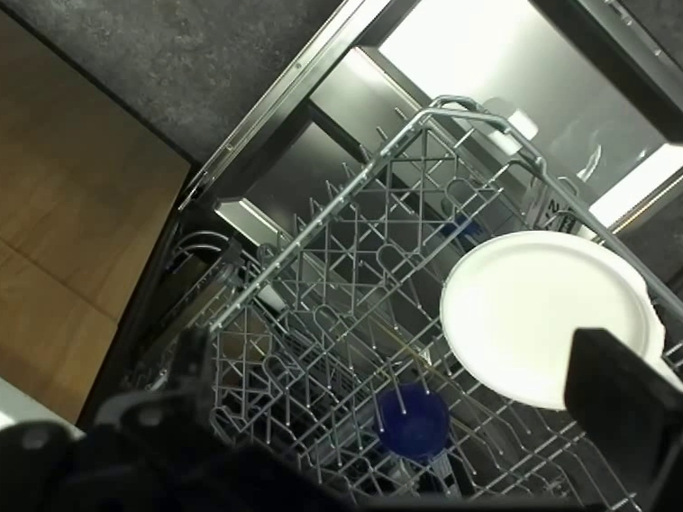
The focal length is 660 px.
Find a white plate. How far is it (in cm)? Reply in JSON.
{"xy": [537, 312], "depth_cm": 58.6}
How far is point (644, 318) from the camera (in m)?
0.53
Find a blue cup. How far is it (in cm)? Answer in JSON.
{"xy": [414, 422], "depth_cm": 69.5}
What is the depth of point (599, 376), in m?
0.14
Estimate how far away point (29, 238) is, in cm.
63.5
